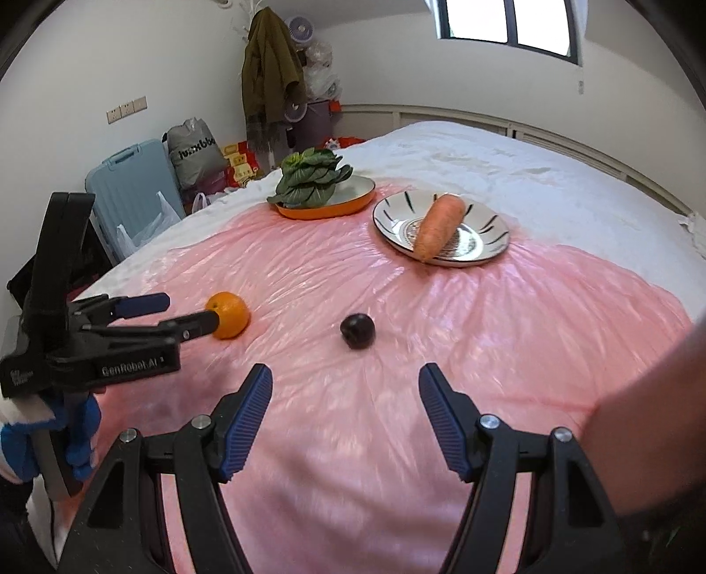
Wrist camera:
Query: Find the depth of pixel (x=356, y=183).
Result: Roughly 17.8 inches.
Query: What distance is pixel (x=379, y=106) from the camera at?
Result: 63.4 inches or so.
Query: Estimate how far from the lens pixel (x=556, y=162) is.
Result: That's 25.6 inches.
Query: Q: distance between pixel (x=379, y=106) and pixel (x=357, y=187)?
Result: Somewhere around 66.2 inches.
